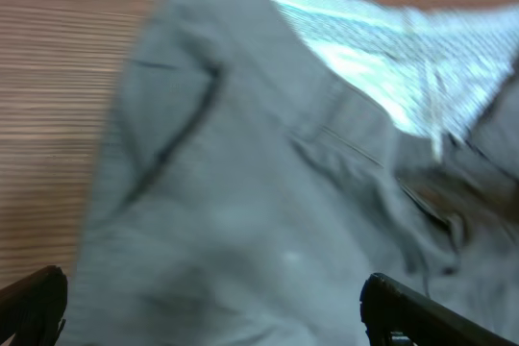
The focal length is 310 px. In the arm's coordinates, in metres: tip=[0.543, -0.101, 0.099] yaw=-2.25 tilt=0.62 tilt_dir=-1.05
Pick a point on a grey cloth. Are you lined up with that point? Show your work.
Grey cloth: pixel (269, 196)
Spot straight below the gripper: (172, 247)
Gap right in the image ≈ 0.064 m
Gap up in the image ≈ 0.032 m
Image right, in the arm's axes = (cos(yaw), sin(yaw)) = (cos(-2.25), sin(-2.25)) = (-0.628, -0.778)
Image up, in the arm's axes = (-sin(yaw), cos(yaw)) = (0.778, -0.628)
Move = gap right × image right + gap up × image up = 0.064 × (-0.628, -0.778) + 0.032 × (0.778, -0.628) = (-0.015, -0.070) m
Target = tip + move = (0.543, -0.101) + (-0.015, -0.070) = (0.528, -0.171) m
Length of the move = √((-0.015)² + (-0.070)²) = 0.072 m
Lined up (within 0.02 m)? 0.072 ≥ 0.02, so no
